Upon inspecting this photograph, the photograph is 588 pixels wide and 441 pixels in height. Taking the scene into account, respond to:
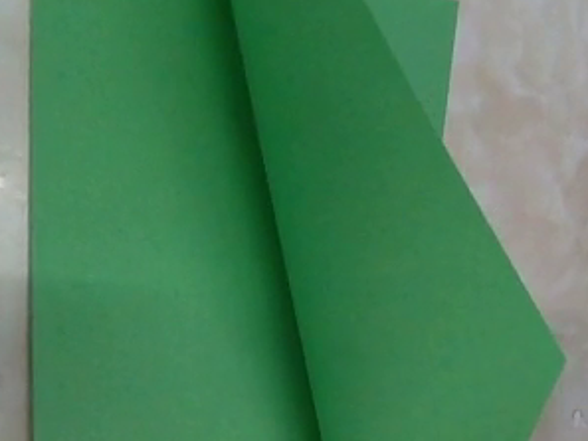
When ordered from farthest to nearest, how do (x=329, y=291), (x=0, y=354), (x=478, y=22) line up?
(x=478, y=22), (x=329, y=291), (x=0, y=354)

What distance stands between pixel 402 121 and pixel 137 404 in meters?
0.067

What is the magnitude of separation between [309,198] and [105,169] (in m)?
0.034

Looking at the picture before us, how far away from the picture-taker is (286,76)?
0.129m

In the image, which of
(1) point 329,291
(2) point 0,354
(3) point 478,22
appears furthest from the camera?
(3) point 478,22

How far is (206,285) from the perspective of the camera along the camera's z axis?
146 mm

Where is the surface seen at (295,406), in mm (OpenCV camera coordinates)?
(1, 40, 167)

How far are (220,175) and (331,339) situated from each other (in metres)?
0.037

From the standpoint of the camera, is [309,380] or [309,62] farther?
[309,380]

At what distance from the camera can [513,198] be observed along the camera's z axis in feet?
0.710

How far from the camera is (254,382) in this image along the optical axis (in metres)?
0.158

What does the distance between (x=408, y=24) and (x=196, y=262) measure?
7.2cm

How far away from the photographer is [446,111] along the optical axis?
187 mm

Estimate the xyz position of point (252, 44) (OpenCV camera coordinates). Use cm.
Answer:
(-0.7, -2.9, 13.1)

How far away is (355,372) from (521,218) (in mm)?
95

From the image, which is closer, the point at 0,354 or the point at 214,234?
the point at 0,354

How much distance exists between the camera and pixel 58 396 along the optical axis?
0.128 metres

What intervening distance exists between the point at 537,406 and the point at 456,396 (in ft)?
0.055

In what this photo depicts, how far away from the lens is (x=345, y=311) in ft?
0.472

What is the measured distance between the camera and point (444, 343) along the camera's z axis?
0.142 meters

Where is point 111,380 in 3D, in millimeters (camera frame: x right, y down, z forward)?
(-30, 27, 135)

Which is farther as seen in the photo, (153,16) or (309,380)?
(309,380)

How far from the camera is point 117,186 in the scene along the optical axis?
0.129m
